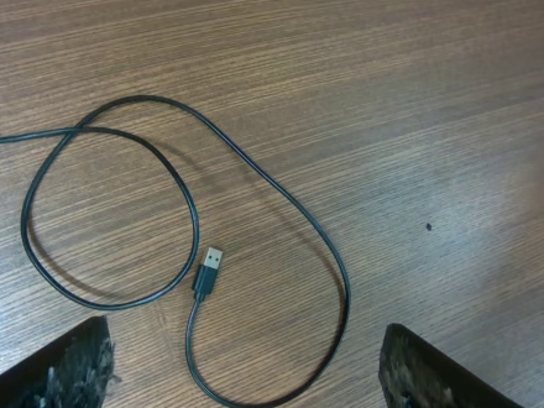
> Give me the depth of the spot at pixel <80, 52>.
A. 1457 mm
B. 460 mm
C. 259 mm
D. 819 mm
C
> Roughly how far is the spot at pixel <309, 48> from the spot at pixel <364, 176> in the actual scene?
A. 107 mm
B. 764 mm
C. 397 mm
D. 206 mm
A
> I need to know: is the spot at pixel <364, 176> over 180 mm from the camera?
A. Yes
B. No
A
> How far does the spot at pixel <130, 263> lie from the point of view of this shot?
A. 250 mm
B. 176 mm
A
